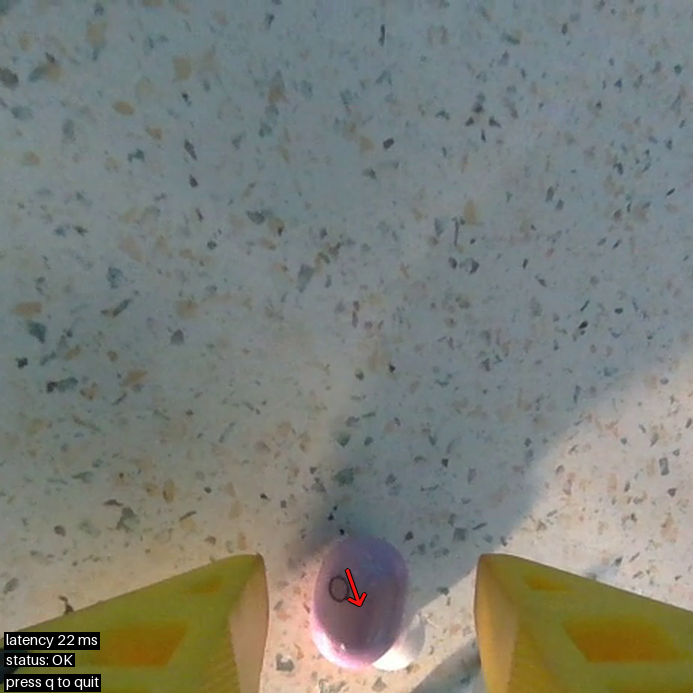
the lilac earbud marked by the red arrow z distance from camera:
4 in
